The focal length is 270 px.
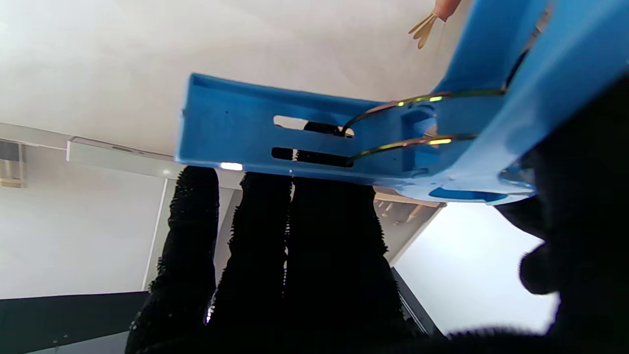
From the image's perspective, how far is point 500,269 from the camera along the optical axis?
5.577ft

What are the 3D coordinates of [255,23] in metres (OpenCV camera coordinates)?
(-0.099, -0.302, 0.532)

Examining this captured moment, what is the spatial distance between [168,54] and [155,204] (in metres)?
0.363

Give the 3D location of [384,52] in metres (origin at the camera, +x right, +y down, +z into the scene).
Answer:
(0.189, -0.296, 0.643)

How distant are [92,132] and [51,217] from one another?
24.9cm

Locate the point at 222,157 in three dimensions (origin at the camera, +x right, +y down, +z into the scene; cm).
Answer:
(-2.7, -0.6, 8.9)

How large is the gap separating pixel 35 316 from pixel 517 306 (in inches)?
116.49

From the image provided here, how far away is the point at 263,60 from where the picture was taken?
0.573 meters

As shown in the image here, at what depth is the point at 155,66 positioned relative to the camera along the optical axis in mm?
521

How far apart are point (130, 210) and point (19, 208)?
21.7 cm

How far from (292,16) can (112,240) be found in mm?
705

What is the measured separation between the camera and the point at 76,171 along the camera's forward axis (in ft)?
1.905

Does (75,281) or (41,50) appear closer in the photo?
(41,50)

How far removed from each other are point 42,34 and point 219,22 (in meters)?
0.293

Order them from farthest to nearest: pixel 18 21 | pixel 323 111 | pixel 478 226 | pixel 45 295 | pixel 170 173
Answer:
pixel 478 226
pixel 45 295
pixel 170 173
pixel 18 21
pixel 323 111

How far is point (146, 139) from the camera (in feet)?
1.940

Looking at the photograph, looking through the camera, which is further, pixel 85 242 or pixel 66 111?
pixel 85 242

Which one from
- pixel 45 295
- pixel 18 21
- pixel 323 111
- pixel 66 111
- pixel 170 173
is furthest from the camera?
pixel 45 295

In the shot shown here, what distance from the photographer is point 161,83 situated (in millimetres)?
542

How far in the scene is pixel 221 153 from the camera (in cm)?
9.0

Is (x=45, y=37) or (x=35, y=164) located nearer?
(x=45, y=37)

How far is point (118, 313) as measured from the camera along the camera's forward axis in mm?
1848

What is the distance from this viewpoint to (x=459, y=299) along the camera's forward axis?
1.899 metres
